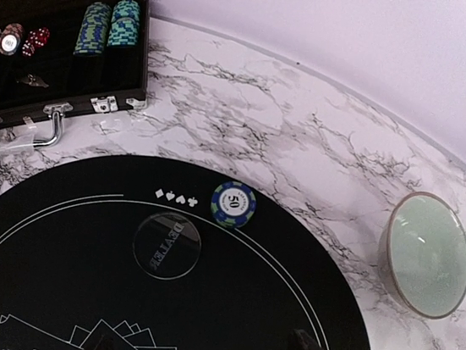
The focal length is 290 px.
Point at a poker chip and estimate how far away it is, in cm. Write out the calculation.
Location: (233, 199)
Edges: (233, 181), (233, 227)
Apparent size = 227 − 181 = 46 px
Real size ≈ 4.2 cm
Depth = focal length × real size / apparent size = 290 × 4.2 / 46 = 26.5 cm
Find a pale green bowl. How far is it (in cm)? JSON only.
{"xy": [424, 253], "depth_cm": 23.9}
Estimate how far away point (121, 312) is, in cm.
23.7
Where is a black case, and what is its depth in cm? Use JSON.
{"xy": [108, 82], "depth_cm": 30.9}
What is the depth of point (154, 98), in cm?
32.7
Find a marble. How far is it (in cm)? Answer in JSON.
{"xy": [233, 110], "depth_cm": 32.4}
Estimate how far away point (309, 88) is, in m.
0.347
